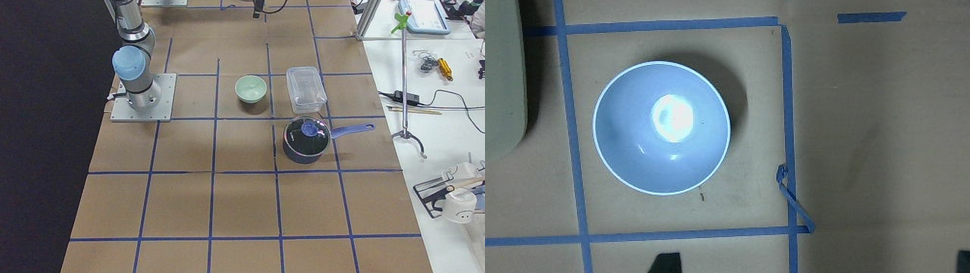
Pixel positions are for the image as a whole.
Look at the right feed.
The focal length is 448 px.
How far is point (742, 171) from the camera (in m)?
0.51
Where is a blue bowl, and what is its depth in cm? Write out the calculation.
Location: (660, 128)
Edges: (612, 79), (710, 176)
Span in pixels = √((710 - 612)² + (176 - 79)²) = 138 px
Actual span ≈ 13.9 cm
Depth = focal length × actual span / span in pixels = 448 × 13.9 / 138 = 45.1 cm
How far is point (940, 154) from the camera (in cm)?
50.7
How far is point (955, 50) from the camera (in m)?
0.49
